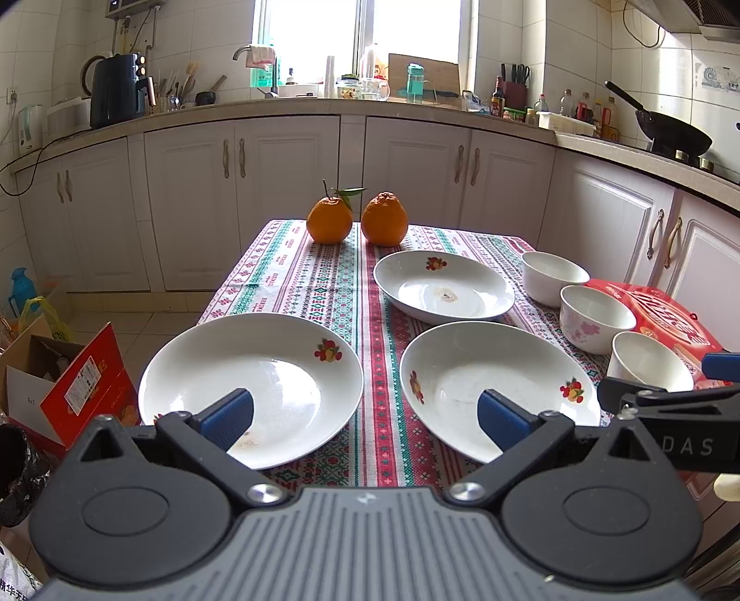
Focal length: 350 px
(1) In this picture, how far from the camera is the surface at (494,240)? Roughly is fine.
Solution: Approx. 68 cm
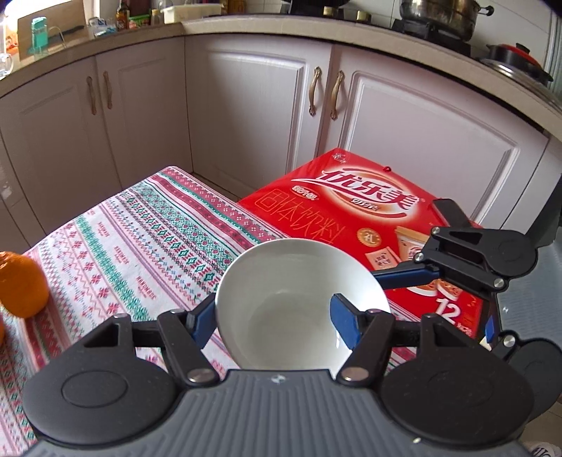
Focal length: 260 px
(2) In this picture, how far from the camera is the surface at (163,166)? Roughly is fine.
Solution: Approx. 106 cm
